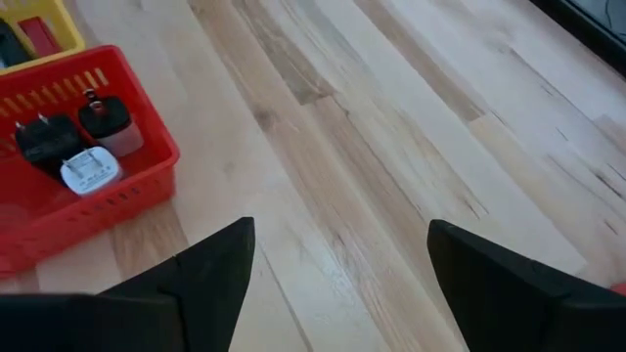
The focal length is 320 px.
**How far forward until the jaws are level with the black plug adapter near <51, 141>?**
approx. 10.1 centimeters

**Is the black plug adapter near <51, 141> located on the left relative to the gripper in this image? (Y/N)**
Y

**How much higher or lower than the tool line is the black plug adapter near <51, 141>, as seen by the wrist camera?**
up: 0.7 centimeters

